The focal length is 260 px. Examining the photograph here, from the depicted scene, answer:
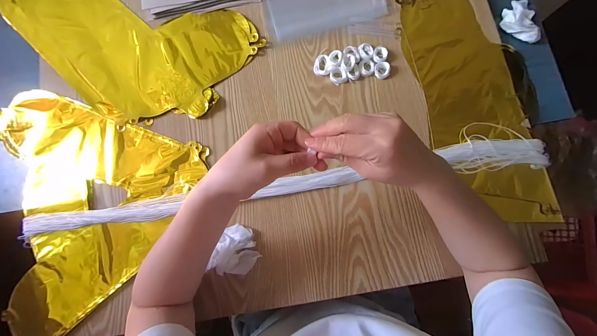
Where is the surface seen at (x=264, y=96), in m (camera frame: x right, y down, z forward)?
(-0.059, -0.122, 0.445)

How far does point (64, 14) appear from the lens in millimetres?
469

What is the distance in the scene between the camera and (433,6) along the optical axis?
0.468m

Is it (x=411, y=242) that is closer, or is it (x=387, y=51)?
(x=411, y=242)

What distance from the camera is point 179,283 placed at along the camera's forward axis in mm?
306

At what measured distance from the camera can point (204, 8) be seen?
1.565 ft

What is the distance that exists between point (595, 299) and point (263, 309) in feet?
2.724

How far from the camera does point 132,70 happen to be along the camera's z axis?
45.8 cm

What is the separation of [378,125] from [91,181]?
45.9 centimetres

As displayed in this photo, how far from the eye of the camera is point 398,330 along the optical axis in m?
0.290

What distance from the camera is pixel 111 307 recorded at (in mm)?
394

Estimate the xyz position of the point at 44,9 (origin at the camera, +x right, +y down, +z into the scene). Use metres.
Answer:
(-0.457, -0.286, 0.469)

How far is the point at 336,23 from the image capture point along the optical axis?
0.464 meters

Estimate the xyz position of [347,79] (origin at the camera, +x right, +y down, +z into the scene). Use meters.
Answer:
(0.083, -0.151, 0.443)

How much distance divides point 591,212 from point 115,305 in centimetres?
106.1

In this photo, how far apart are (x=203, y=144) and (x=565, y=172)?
0.906 meters

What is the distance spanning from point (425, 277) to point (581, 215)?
0.617 metres

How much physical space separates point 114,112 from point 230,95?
7.72 inches

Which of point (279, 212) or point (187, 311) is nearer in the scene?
point (187, 311)

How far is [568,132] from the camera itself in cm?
69.6

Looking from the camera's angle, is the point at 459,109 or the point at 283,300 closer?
the point at 283,300
